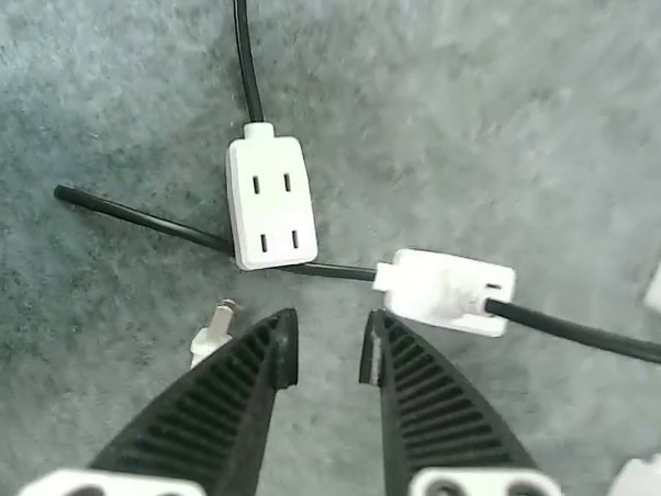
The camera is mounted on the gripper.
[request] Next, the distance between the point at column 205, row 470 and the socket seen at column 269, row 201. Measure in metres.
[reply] Somewhere around 0.119m.
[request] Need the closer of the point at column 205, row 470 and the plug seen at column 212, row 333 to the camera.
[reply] Looks like the point at column 205, row 470.
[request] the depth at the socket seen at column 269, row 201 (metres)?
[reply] Maybe 0.187m.
